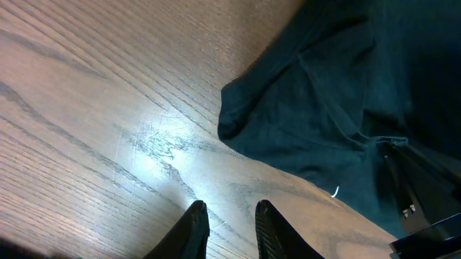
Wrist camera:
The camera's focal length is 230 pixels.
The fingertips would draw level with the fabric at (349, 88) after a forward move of 13.2 cm.
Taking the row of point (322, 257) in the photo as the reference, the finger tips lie above it.
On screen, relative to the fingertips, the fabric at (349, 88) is higher.
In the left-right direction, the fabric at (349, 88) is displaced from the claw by 10.6 cm right.
